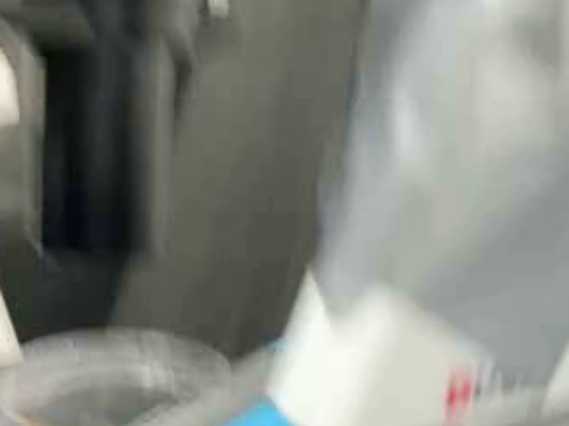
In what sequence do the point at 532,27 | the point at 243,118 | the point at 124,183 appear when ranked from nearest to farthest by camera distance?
the point at 532,27 < the point at 124,183 < the point at 243,118

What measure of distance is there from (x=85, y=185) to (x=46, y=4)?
0.176ft

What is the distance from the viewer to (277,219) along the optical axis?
3.091 feet

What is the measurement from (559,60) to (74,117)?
156 mm

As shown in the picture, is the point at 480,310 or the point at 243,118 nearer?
the point at 480,310

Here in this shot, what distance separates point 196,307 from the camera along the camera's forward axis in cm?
89.0

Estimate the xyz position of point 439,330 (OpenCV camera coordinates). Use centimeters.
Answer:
(2.4, 1.8, 12.4)

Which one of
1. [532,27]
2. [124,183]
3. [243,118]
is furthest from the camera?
[243,118]

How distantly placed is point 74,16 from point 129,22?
0.053 feet

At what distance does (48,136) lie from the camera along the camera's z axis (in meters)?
0.24

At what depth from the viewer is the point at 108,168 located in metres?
0.24

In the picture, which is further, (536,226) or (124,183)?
(124,183)

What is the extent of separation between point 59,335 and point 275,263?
0.927 ft

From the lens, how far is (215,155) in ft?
2.84

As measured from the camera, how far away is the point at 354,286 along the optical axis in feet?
0.40

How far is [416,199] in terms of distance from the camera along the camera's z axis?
121 millimetres

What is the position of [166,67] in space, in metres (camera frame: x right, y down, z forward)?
(-0.037, -0.045, 0.250)

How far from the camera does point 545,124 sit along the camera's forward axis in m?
0.12

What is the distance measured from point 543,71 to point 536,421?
62 mm

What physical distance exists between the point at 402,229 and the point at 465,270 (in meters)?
0.01

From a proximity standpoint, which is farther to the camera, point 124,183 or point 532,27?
point 124,183

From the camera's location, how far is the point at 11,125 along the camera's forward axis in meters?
0.46

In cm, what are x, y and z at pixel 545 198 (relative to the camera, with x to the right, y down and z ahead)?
(4.0, -0.2, 12.8)
